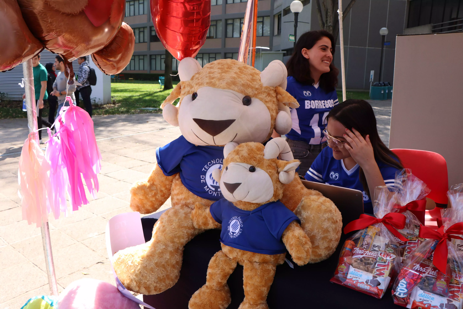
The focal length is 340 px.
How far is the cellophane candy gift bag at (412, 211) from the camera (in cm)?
134.7
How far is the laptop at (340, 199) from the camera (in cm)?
153.1
